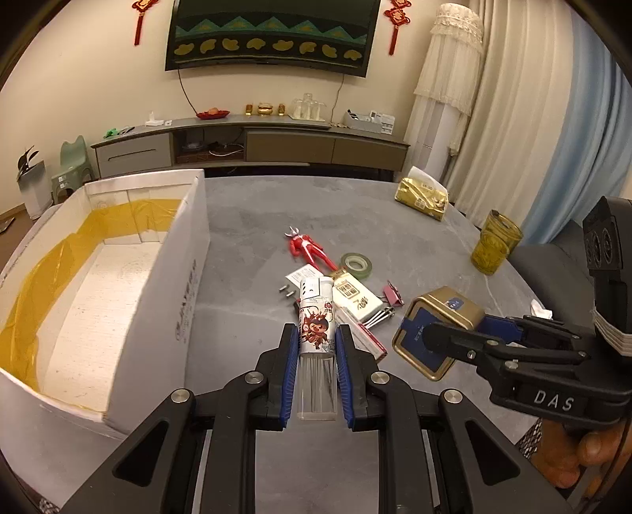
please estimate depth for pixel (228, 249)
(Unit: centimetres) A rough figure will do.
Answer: 34 cm
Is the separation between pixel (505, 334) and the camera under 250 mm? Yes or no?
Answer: yes
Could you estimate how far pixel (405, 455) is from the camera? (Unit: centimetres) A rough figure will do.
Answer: 4 cm
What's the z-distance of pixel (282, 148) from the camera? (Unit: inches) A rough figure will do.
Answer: 54 in
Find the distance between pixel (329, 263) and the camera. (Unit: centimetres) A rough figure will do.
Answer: 33 cm
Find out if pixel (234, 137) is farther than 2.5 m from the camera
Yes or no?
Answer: no
